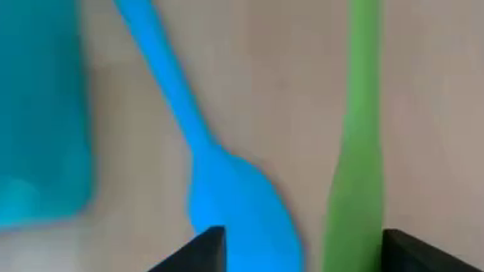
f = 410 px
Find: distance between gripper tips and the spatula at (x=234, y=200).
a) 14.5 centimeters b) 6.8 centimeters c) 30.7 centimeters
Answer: b
